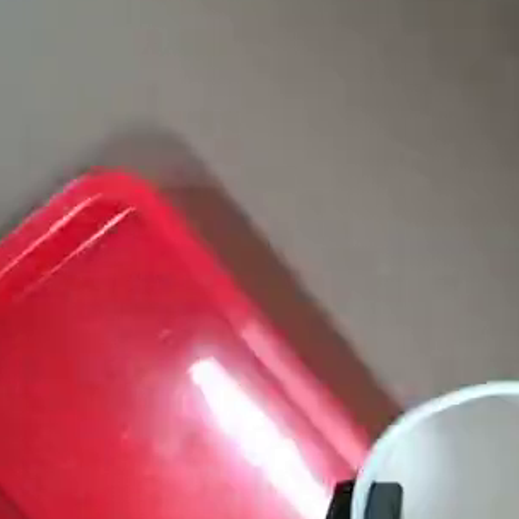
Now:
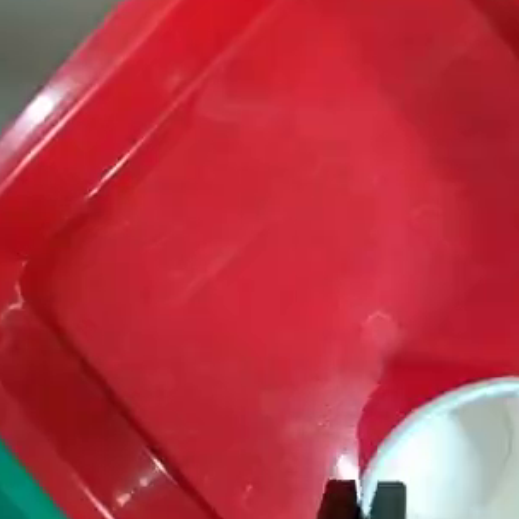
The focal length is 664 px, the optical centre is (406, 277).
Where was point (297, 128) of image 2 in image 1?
[91, 326]
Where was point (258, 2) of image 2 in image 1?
[63, 262]
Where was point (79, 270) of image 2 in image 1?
out of view
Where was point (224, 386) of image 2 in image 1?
[55, 462]
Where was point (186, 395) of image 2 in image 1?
[32, 466]
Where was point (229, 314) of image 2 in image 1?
[56, 423]
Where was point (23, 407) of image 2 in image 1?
out of view
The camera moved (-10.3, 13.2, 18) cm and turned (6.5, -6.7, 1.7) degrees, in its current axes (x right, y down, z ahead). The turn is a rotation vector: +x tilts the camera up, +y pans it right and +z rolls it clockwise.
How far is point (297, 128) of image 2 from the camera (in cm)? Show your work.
Match in image 1: (91, 326)
Lens distortion: small
Without the rotation = (91, 326) rotated by (-6.5, 6.7, -1.7) degrees = (180, 407)
Parallax in y = 407 - 128 = 279 px
Pixels from centre = 407 - 277 = 130 px
Depth = (focal length · move down - pixels from centre · move ahead) / parallax = (664 · 13.2 - 130 · 18) / 279 = (8764.8 - 2340) / 279 = 6424.8 / 279 = 23.0 cm
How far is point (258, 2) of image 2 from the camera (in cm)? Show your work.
Match in image 1: (63, 262)
Lens distortion: small
Without the rotation = (63, 262) rotated by (-6.5, 6.7, -1.7) degrees = (156, 345)
Parallax in y = 345 - 2 = 343 px
Pixels from centre = 345 - 277 = 68 px
Depth = (focal length · move down - pixels from centre · move ahead) / parallax = (664 · 13.2 - 68 · 18) / 343 = (8764.8 - 1224) / 343 = 7540.8 / 343 = 22.0 cm
